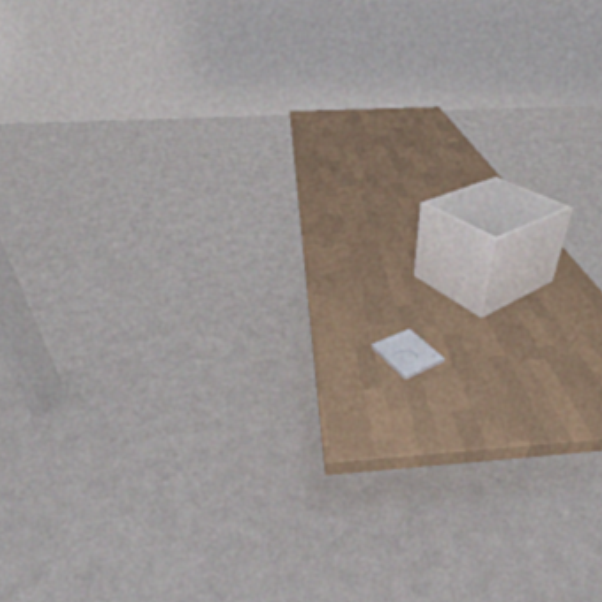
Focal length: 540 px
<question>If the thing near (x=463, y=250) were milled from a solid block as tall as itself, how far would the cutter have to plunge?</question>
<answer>approximately 148 millimetres</answer>
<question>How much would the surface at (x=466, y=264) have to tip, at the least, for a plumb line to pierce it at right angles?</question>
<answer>approximately 90°</answer>
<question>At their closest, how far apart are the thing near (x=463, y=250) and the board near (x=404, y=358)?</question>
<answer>approximately 133 millimetres</answer>
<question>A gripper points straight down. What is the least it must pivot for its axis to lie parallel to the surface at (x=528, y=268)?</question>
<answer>approximately 0°</answer>
